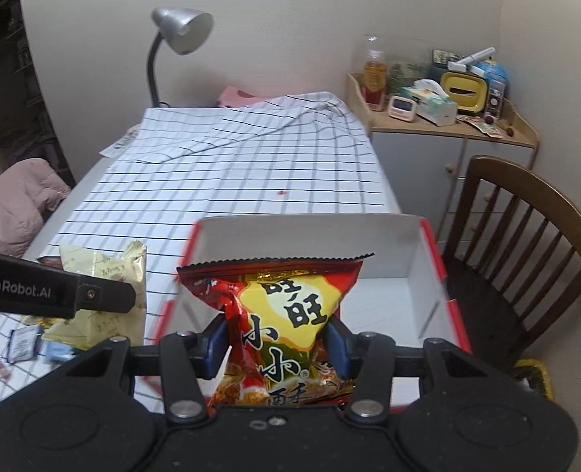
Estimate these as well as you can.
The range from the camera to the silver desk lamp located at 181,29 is 614 millimeters.
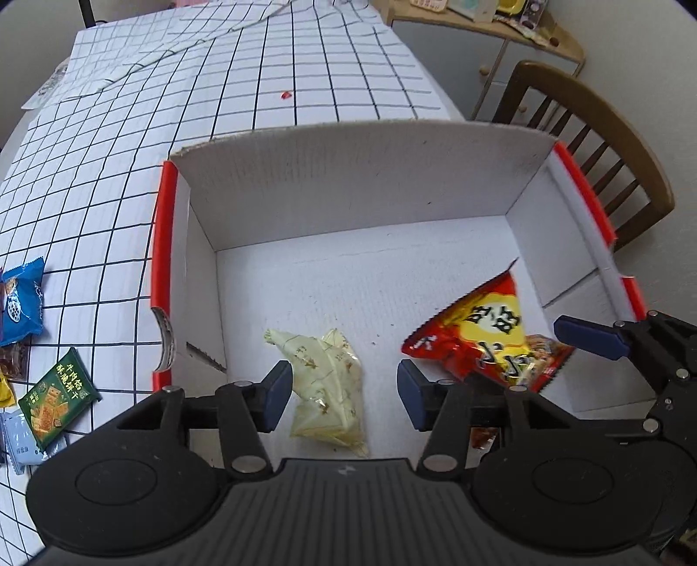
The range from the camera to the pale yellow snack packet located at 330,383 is 178 millimeters.
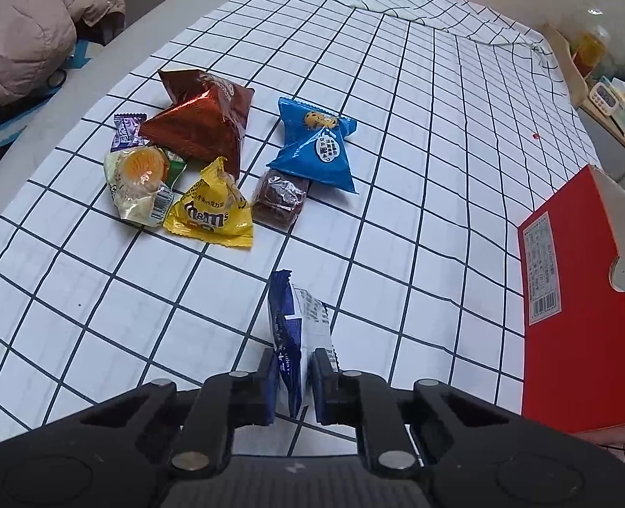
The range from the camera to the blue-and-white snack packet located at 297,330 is 140 millimeters.
